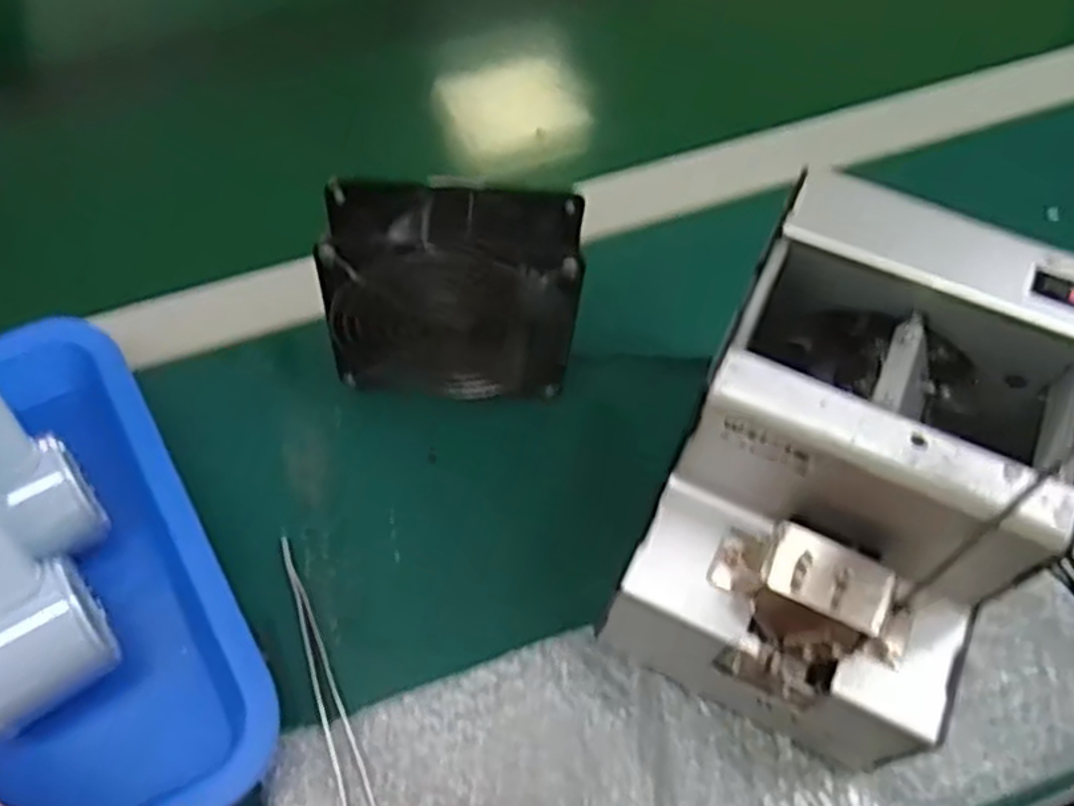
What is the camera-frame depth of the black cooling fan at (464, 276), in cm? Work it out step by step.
Opposite edges: (317, 274), (583, 274)
True span parallel to the image plane: about 13.0 cm
Apparent span = 583 - 317 = 266 px
Focal length: about 910 px
Distance from the camera = focal length * true span / apparent span = 910 * 13.0 / 266 = 44.5 cm
